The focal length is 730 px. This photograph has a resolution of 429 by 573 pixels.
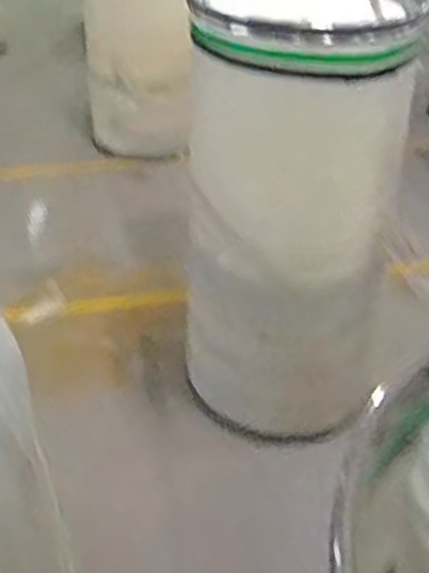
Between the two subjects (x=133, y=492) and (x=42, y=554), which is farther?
(x=133, y=492)

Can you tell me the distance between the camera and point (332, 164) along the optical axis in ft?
4.934

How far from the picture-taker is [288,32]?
1.348 m

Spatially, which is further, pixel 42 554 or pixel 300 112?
pixel 300 112

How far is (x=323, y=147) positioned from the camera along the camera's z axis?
4.855 ft

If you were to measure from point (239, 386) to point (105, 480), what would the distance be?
41.3 cm

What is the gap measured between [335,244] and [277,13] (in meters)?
0.557

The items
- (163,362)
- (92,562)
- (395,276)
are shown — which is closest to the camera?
(92,562)

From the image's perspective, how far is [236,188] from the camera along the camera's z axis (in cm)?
155.3

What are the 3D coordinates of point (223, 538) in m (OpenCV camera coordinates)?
(0.020, 0.524, 1.659)

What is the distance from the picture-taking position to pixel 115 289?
8.098 feet

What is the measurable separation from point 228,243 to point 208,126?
28.2 centimetres

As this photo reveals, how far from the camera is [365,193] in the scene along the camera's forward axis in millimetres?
1542

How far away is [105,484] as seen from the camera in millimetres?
1935

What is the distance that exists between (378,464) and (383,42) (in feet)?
3.356

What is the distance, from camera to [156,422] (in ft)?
6.602

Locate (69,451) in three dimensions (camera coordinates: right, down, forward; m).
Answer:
(-0.365, 0.407, 1.926)

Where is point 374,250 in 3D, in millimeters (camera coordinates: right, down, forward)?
(355, -85, 1625)

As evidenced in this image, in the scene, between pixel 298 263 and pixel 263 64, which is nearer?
pixel 263 64

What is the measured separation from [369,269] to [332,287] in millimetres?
94

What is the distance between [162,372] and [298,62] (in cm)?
104.4

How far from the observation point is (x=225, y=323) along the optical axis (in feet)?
5.948

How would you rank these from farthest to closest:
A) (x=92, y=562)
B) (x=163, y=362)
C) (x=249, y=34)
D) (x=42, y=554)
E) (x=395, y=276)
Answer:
1. (x=395, y=276)
2. (x=163, y=362)
3. (x=92, y=562)
4. (x=249, y=34)
5. (x=42, y=554)
